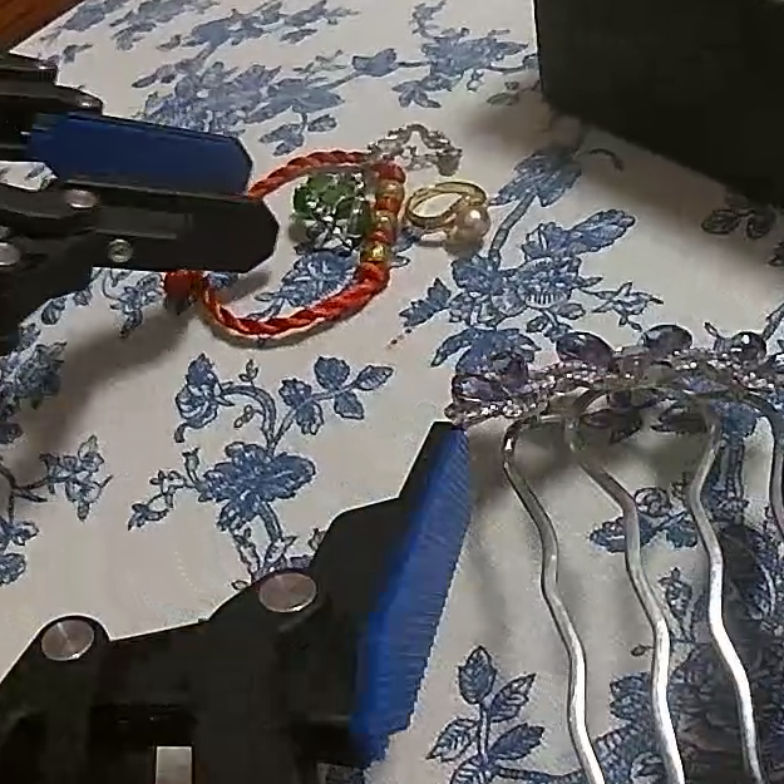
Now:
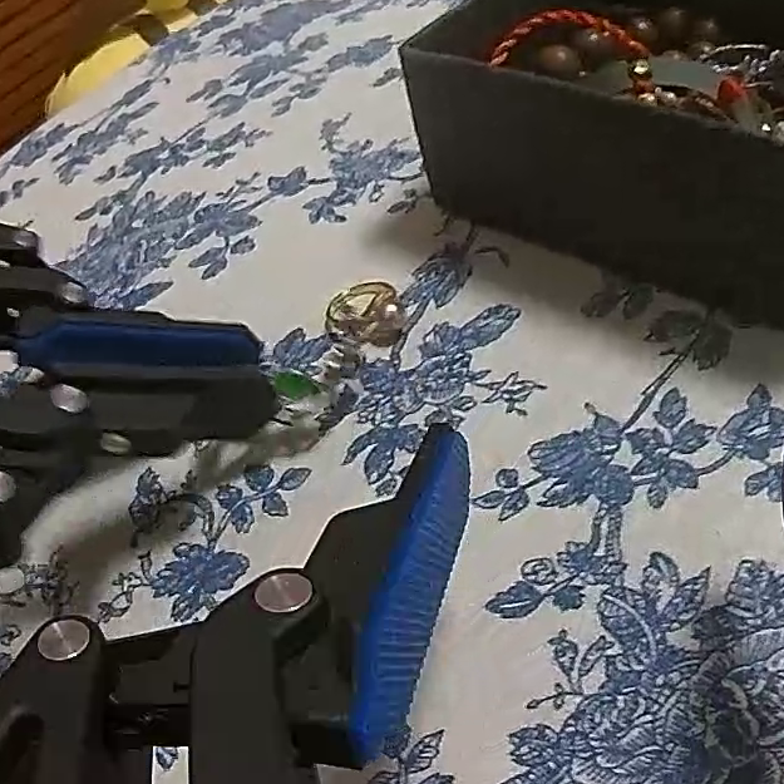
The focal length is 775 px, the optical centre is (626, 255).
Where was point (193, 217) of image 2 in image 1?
[266, 91]
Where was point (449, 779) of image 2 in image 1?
[539, 731]
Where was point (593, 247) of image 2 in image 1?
[719, 160]
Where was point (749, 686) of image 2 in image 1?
out of view
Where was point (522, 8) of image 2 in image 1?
out of view
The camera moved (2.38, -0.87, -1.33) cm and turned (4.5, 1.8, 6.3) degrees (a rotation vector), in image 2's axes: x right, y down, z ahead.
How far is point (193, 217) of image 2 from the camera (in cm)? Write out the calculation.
Match in image 1: (266, 91)
Lens distortion: too large to triangulate
Depth by eye: about 23.8 cm
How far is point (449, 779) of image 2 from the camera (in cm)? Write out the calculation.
Match in image 1: (539, 731)
Lens distortion: too large to triangulate
Depth by eye: about 11.5 cm
